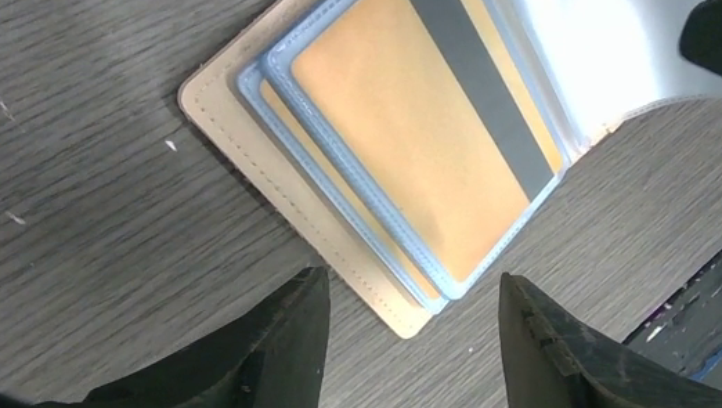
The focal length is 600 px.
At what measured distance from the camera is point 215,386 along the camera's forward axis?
0.078 m

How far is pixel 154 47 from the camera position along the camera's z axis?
0.136 metres

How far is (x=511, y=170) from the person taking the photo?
18.7 centimetres

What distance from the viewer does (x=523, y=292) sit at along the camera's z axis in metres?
0.122

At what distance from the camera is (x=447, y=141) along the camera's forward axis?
0.573 ft

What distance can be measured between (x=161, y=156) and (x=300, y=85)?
0.037 metres

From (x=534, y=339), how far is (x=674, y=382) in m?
0.025

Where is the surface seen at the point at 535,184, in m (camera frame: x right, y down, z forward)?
(0.058, -0.006, 0.193)

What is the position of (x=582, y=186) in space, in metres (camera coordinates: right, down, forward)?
(0.083, -0.007, 0.216)

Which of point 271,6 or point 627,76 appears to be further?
point 627,76

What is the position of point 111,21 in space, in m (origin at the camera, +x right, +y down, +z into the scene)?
(-0.052, -0.038, 0.131)

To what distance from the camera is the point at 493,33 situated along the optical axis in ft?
0.564

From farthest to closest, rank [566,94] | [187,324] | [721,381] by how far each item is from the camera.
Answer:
[721,381]
[566,94]
[187,324]

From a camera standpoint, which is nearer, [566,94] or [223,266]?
[223,266]

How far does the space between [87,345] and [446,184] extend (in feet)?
0.337

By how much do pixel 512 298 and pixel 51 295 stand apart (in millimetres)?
102

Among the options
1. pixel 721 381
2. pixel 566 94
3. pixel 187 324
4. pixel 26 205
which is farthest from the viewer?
pixel 721 381

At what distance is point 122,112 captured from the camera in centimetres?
13.7

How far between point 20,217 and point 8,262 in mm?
10

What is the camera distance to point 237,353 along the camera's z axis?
3.67 inches

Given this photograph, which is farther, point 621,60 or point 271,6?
point 621,60

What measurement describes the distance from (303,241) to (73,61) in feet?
0.229

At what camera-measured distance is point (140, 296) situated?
0.492 ft
